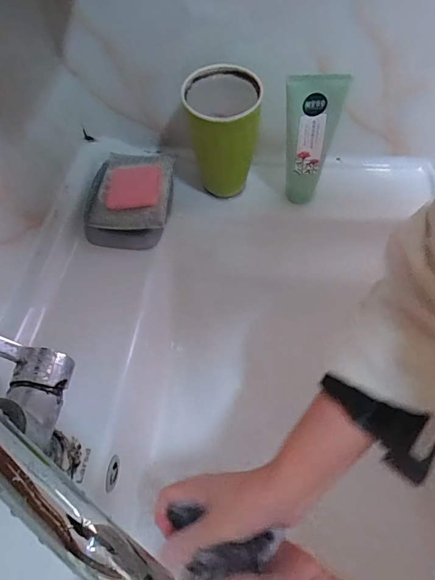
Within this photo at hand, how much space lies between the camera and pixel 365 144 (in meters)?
0.497

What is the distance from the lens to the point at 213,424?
1.611 feet

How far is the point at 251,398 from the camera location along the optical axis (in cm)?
50.3

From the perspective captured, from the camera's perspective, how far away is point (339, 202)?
0.509 metres

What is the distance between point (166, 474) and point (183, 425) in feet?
0.184

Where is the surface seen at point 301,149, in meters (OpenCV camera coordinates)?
(0.090, -0.151, 0.437)

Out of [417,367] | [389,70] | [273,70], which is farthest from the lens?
[273,70]

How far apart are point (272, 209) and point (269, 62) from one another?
0.170 meters

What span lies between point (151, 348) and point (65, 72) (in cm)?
32.3

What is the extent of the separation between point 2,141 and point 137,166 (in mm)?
150

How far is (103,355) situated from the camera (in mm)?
475

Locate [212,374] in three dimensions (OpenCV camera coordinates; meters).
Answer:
(-0.006, 0.106, 0.507)

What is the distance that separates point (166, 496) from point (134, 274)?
238 millimetres

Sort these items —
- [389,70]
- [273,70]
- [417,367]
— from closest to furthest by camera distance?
[417,367] → [389,70] → [273,70]

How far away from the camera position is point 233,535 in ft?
0.990

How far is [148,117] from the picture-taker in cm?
50.3

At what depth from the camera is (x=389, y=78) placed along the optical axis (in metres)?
0.440

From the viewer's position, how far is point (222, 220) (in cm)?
48.2

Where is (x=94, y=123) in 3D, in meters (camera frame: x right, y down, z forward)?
(-0.151, -0.204, 0.499)

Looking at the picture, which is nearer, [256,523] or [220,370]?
[256,523]

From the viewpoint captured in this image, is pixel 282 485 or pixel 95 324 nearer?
pixel 282 485

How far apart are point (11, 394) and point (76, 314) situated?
16.3 centimetres

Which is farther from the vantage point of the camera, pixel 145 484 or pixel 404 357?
pixel 145 484
